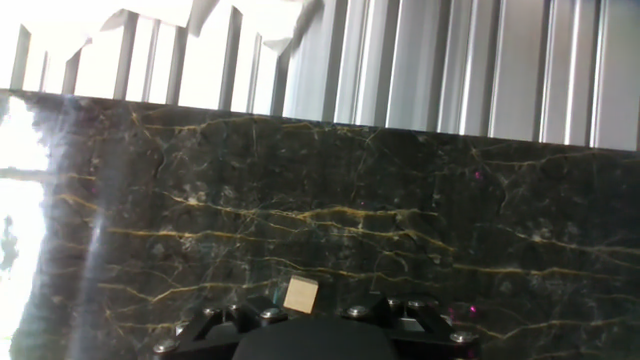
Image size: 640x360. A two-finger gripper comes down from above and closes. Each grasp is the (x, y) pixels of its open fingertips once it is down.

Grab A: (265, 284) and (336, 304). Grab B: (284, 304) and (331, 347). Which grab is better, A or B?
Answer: A

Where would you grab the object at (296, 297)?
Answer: [[274, 284], [329, 300]]

